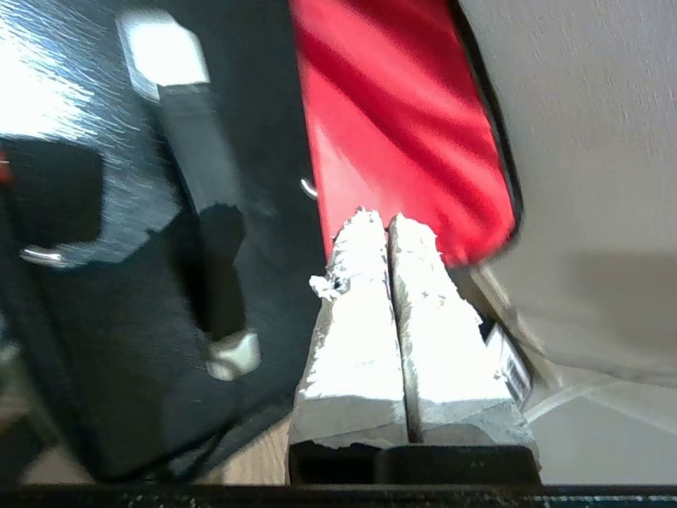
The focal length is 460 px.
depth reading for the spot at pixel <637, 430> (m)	0.602
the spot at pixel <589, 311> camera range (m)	0.507
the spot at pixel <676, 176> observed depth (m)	0.294
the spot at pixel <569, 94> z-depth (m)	0.295
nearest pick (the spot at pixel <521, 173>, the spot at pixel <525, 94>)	spot at pixel <525, 94>
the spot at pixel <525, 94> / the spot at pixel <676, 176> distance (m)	0.114
